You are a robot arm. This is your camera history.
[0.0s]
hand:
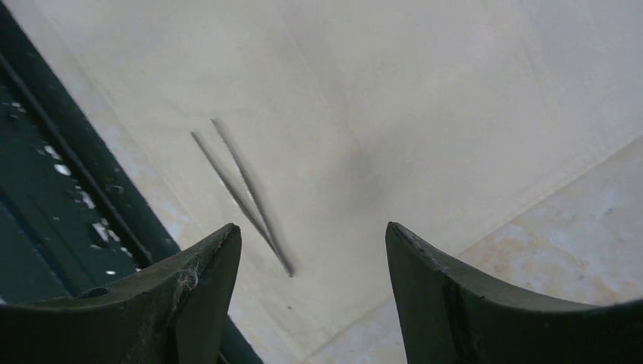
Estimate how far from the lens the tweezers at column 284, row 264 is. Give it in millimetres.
about 267 millimetres
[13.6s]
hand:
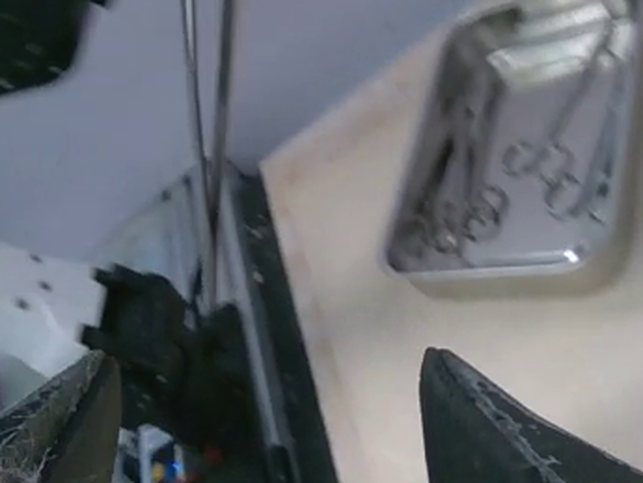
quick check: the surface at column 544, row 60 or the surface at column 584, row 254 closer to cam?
the surface at column 584, row 254
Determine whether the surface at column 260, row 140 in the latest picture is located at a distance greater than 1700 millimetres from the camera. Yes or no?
no
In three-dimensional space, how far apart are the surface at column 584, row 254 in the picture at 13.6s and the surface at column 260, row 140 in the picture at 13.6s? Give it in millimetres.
about 417 millimetres
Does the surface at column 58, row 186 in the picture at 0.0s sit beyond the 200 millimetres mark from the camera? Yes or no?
yes
